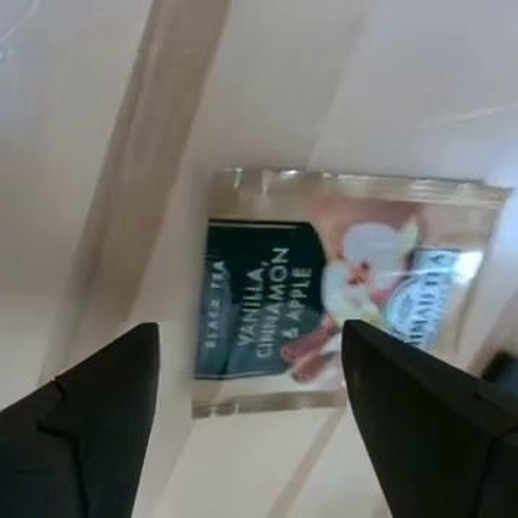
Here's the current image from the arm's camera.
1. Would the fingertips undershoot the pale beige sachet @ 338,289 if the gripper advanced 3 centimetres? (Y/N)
N
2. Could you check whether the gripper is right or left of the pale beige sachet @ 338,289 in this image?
left
